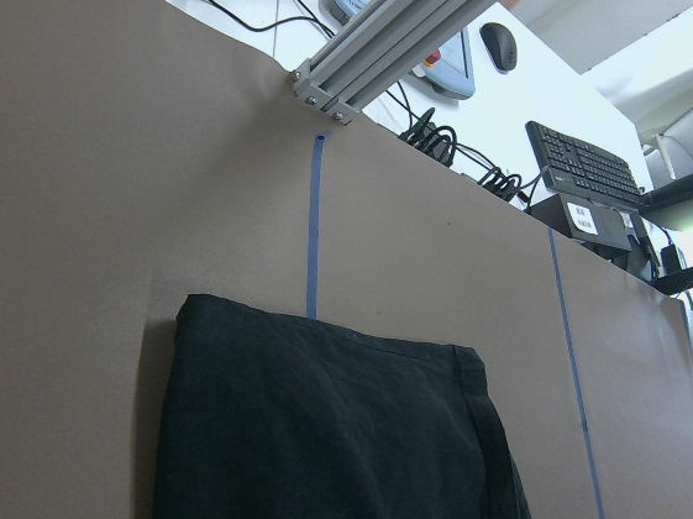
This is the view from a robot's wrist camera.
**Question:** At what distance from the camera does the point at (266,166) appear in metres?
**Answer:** About 0.480 metres.

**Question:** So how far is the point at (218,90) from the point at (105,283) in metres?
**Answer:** approx 0.201 metres

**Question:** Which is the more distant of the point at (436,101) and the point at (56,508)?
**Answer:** I think the point at (436,101).

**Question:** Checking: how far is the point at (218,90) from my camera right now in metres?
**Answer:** It's 0.474 metres away.

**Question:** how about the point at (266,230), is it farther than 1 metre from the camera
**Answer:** No

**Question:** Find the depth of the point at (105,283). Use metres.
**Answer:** Looks like 0.353 metres.

